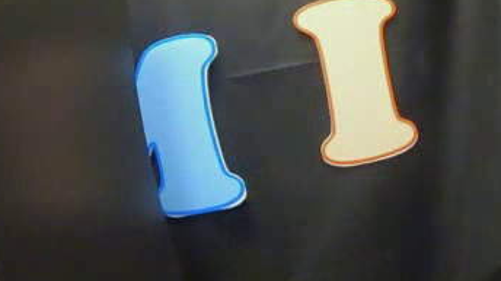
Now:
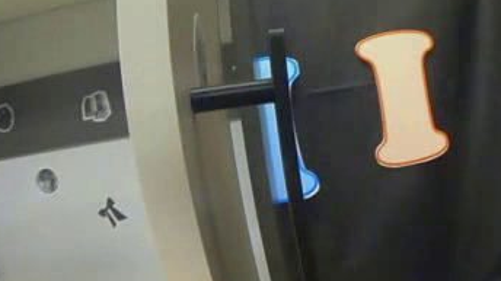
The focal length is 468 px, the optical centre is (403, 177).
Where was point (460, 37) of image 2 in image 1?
[435, 7]
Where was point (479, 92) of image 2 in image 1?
[461, 75]
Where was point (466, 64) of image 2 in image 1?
[444, 41]
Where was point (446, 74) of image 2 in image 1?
[415, 52]
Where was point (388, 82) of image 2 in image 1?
[335, 59]
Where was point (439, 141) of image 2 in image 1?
[404, 133]
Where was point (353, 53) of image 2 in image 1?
[289, 25]
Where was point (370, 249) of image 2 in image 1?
[320, 267]
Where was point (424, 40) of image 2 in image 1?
[383, 5]
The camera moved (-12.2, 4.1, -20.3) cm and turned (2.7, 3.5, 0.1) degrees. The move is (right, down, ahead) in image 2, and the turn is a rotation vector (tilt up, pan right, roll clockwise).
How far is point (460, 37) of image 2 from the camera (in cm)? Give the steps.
Same point in image 1: (435, 7)
Lens distortion: too large to triangulate
Depth by eye ≈ 98.4 cm
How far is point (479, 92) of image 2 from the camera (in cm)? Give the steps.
Same point in image 1: (461, 75)
Lens distortion: too large to triangulate
Depth by eye ≈ 101.0 cm
